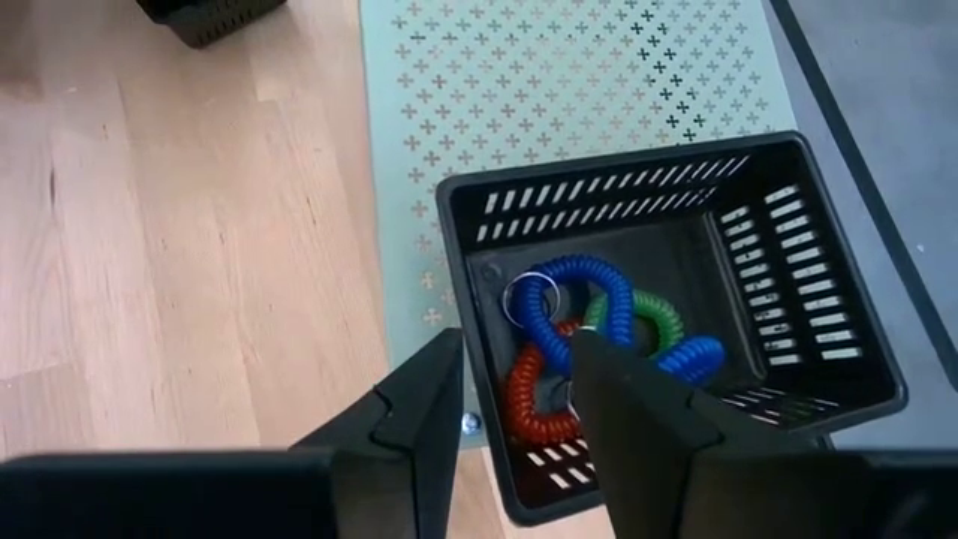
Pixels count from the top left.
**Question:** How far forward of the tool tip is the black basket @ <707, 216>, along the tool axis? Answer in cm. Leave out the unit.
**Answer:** 13.7

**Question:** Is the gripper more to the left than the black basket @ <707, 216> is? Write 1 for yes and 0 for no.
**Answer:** 1

